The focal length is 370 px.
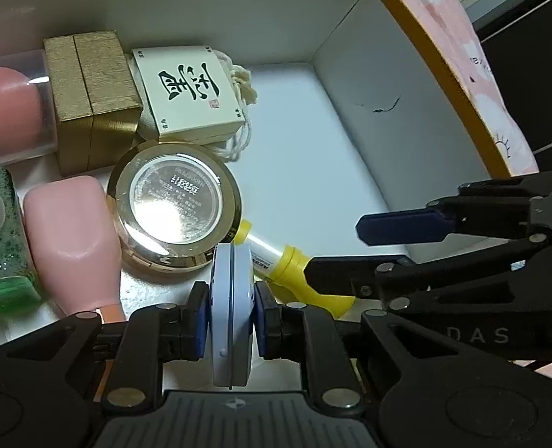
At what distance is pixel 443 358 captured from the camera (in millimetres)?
72

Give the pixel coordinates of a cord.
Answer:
(245,90)

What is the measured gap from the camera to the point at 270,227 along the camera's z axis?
0.24 meters

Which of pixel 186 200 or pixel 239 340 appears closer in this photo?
pixel 239 340

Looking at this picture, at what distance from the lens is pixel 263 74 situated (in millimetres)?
281

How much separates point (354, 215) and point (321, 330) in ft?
0.65

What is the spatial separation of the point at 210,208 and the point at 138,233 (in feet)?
0.14

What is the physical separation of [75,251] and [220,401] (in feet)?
0.36

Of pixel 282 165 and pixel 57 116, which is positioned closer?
pixel 57 116

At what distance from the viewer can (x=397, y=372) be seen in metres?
0.07

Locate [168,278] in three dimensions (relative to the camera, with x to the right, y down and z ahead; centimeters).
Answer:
(-6.0, 3.1, 19.7)

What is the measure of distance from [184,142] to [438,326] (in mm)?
160

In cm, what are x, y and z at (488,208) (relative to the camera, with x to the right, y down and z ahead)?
(10.5, -0.6, 15.8)

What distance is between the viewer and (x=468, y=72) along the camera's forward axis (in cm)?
64.5

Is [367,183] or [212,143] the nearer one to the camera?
[212,143]

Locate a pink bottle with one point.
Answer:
(71, 229)

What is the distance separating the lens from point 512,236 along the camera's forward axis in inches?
5.91

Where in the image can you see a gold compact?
[173,210]

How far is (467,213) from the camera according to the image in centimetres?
16.9

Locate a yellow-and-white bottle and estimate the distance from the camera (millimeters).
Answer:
[292,268], 202 millimeters

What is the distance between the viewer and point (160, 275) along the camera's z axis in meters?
0.20

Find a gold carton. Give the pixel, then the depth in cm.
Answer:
(91, 101), 14.7 cm

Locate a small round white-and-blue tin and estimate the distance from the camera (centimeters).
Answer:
(231, 297), 12.4 centimeters
